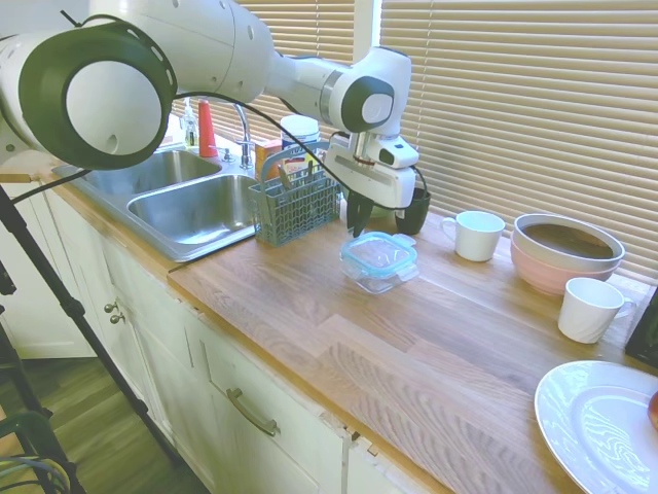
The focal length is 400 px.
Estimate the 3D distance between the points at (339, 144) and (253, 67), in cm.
36.2
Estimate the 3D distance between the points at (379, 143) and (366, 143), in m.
0.025
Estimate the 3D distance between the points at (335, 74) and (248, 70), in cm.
21.2
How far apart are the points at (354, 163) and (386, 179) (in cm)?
8.1
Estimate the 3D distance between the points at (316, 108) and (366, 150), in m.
0.121
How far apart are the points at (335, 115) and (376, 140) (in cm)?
10.8
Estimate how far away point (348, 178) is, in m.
0.783
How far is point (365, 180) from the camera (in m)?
0.751
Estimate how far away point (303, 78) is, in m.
0.633
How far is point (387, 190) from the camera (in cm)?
72.0
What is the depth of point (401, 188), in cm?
69.2
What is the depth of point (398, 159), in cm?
67.0
